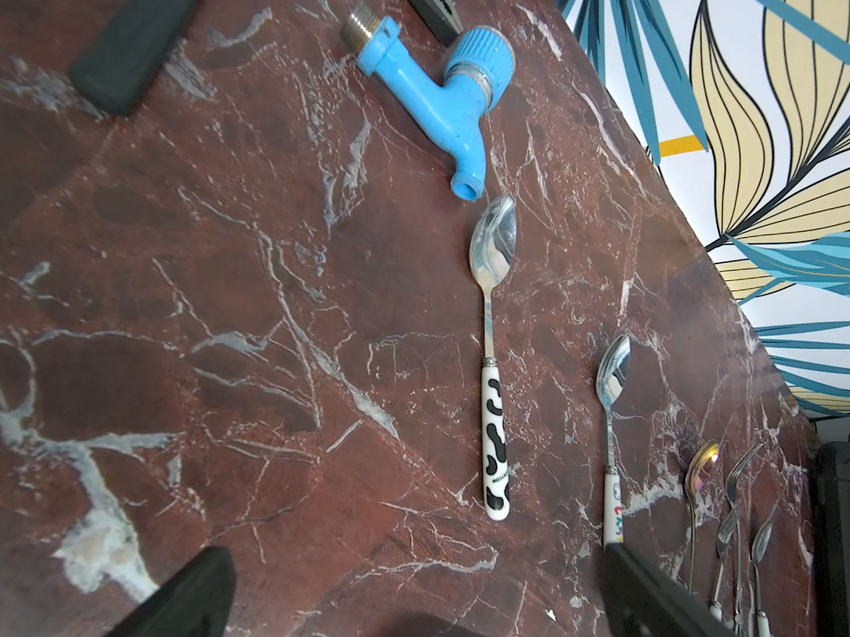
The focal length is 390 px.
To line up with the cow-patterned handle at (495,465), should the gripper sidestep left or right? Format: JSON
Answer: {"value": "right"}
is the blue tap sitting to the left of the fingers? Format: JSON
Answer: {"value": false}
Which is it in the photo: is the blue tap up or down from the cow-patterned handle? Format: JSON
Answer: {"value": "up"}
